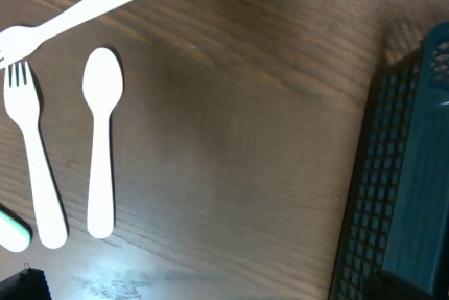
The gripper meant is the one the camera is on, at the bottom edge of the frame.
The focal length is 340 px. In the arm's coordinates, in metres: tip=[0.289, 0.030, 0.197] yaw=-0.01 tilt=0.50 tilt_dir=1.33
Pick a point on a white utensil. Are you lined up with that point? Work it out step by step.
White utensil: at (15, 43)
Going straight down, the gripper lands at: (171, 211)
Error right in the image ≈ -0.134 m
Error up in the image ≈ 0.144 m
Image right, in the arm's axes = (cos(yaw), sin(yaw)) = (cos(-0.01), sin(-0.01)) = (1.000, -0.010)
Image up, in the arm's axes = (-sin(yaw), cos(yaw)) = (0.010, 1.000)
Move = error right * image right + error up * image up = -0.134 * (1.000, -0.010) + 0.144 * (0.010, 1.000) = (-0.133, 0.145) m
New position = tip + move = (0.289, 0.030) + (-0.133, 0.145) = (0.156, 0.175) m
Length of the move = sqrt((-0.133)^2 + 0.145^2) = 0.197 m
Lined up (within 0.02 m)? 0.197 >= 0.02, so no
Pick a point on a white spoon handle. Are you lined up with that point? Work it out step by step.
White spoon handle: at (100, 186)
Going straight down, the gripper lands at: (171, 211)
Error right in the image ≈ -0.061 m
Error up in the image ≈ 0.022 m
Image right, in the arm's axes = (cos(yaw), sin(yaw)) = (cos(-0.01), sin(-0.01)) = (1.000, -0.010)
Image up, in the arm's axes = (-sin(yaw), cos(yaw)) = (0.010, 1.000)
Move = error right * image right + error up * image up = -0.061 * (1.000, -0.010) + 0.022 * (0.010, 1.000) = (-0.061, 0.023) m
New position = tip + move = (0.289, 0.030) + (-0.061, 0.023) = (0.228, 0.053) m
Length of the move = sqrt((-0.061)^2 + 0.023^2) = 0.065 m
Lined up (within 0.02 m)? 0.065 >= 0.02, so no
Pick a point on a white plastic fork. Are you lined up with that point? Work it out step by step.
White plastic fork: at (22, 100)
Going straight down, the gripper lands at: (171, 211)
Error right in the image ≈ -0.127 m
Error up in the image ≈ 0.095 m
Image right, in the arm's axes = (cos(yaw), sin(yaw)) = (cos(-0.01), sin(-0.01)) = (1.000, -0.010)
Image up, in the arm's axes = (-sin(yaw), cos(yaw)) = (0.010, 1.000)
Move = error right * image right + error up * image up = -0.127 * (1.000, -0.010) + 0.095 * (0.010, 1.000) = (-0.126, 0.096) m
New position = tip + move = (0.289, 0.030) + (-0.126, 0.096) = (0.163, 0.126) m
Length of the move = sqrt((-0.126)^2 + 0.096^2) = 0.158 m
Lined up (within 0.02 m)? 0.158 >= 0.02, so no
